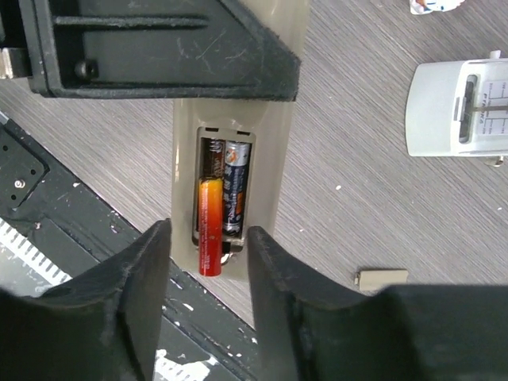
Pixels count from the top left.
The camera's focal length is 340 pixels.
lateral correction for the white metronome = right
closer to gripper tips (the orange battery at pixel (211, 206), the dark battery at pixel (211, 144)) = the orange battery
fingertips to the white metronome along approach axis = 0.152 meters
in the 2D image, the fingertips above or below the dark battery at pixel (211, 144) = below
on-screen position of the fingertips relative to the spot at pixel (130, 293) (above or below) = above
